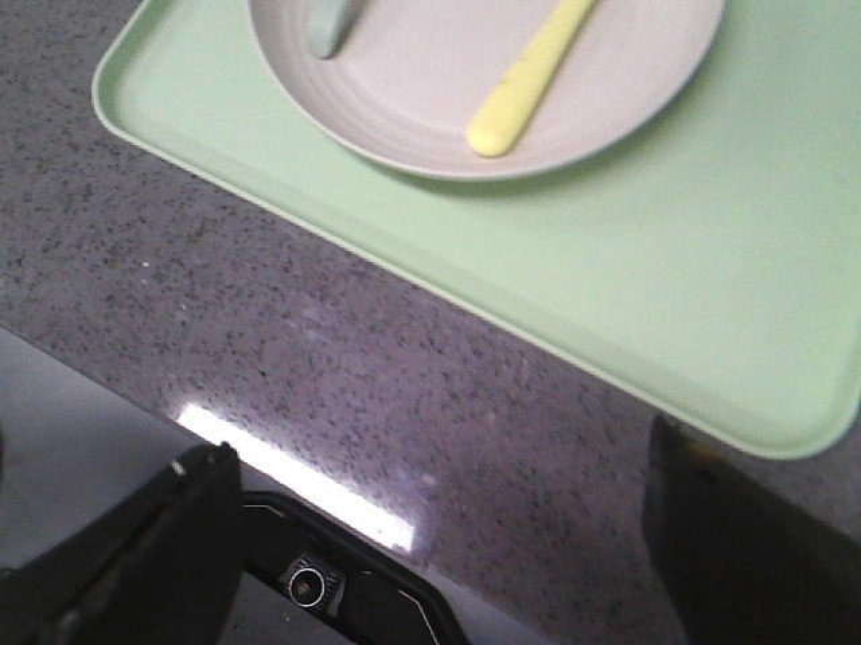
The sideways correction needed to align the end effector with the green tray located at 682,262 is 10.9 centimeters to the right.
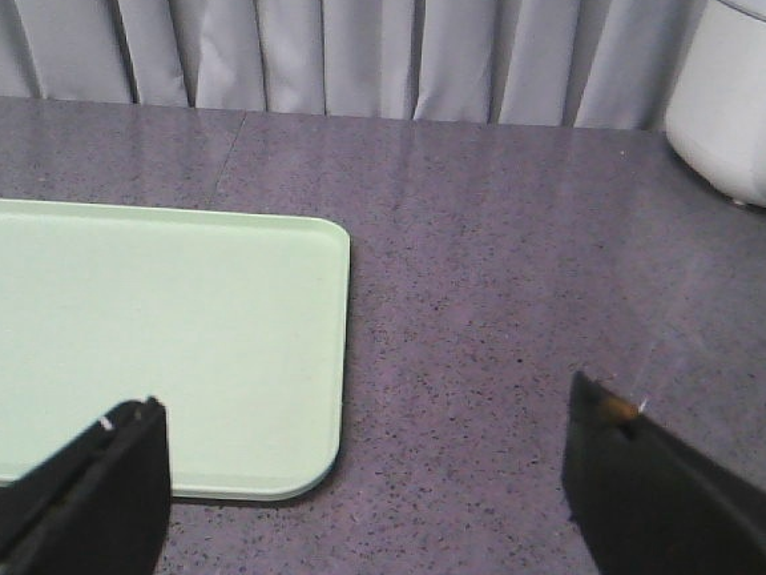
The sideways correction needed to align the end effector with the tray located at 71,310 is 18.9 centimeters to the left.
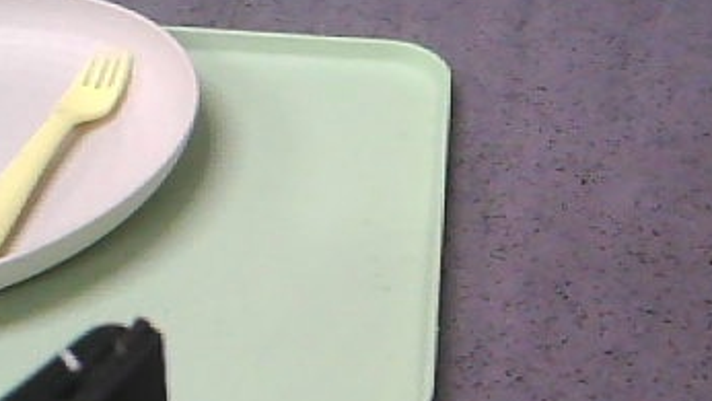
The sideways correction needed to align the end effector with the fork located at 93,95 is 17.6 centimeters to the left.
